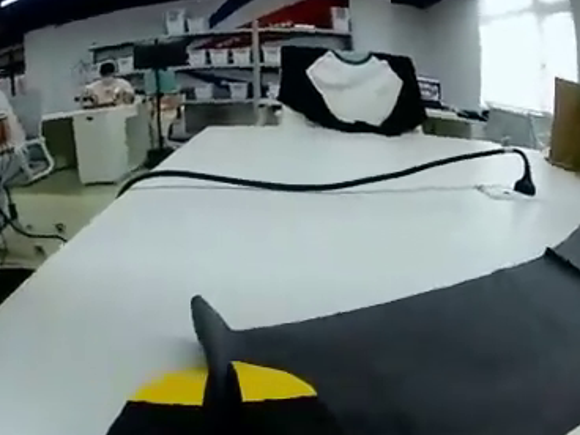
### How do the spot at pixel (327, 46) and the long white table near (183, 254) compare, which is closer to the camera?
The long white table near (183, 254).

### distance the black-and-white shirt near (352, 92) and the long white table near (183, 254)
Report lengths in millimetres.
Approximately 901 millimetres.

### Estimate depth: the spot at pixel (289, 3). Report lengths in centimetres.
Approximately 444.1 centimetres.

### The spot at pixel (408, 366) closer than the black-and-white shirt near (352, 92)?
Yes.

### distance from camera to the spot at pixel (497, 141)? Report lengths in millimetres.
Approximately 2667 millimetres.

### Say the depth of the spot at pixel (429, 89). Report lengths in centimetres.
Approximately 297.6 centimetres.

